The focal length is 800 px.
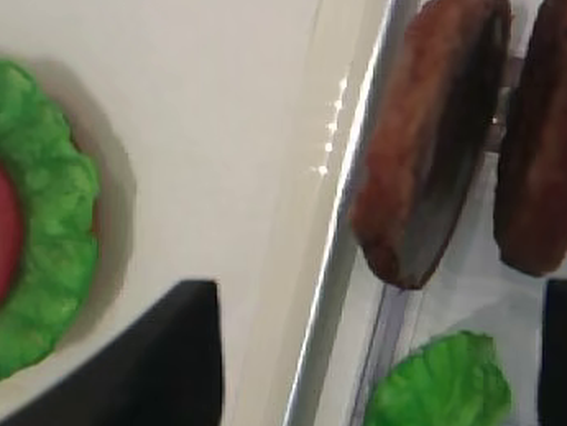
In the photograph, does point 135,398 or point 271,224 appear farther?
point 271,224

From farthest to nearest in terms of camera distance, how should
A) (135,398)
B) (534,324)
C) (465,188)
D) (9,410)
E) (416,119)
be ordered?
(9,410), (534,324), (465,188), (416,119), (135,398)

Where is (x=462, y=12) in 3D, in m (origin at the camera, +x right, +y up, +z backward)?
(0.045, 0.050, -0.196)

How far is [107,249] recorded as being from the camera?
11.87 inches

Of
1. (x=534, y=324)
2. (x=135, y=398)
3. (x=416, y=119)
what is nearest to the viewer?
(x=135, y=398)

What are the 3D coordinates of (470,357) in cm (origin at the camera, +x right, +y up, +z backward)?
(6.0, -4.6, -25.3)

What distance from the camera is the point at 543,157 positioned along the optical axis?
0.597ft

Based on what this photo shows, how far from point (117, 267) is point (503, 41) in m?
0.159

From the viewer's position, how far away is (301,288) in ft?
0.955

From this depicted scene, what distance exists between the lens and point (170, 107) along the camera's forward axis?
29.1 cm

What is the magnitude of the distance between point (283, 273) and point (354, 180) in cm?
4.2

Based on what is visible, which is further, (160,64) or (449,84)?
(160,64)

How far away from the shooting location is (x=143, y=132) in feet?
0.963

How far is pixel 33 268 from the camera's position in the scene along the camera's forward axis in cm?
27.9

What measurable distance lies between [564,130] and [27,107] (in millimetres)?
177

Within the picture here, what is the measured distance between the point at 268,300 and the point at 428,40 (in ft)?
0.435

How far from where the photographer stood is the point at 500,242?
0.208 m

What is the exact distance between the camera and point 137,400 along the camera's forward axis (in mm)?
89

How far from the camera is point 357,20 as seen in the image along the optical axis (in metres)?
0.274

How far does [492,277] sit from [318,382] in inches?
2.92

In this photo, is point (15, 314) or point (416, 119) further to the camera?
point (15, 314)

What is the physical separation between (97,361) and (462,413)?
172mm

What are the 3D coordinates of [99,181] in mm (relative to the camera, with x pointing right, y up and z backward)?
(-65, 12, -299)
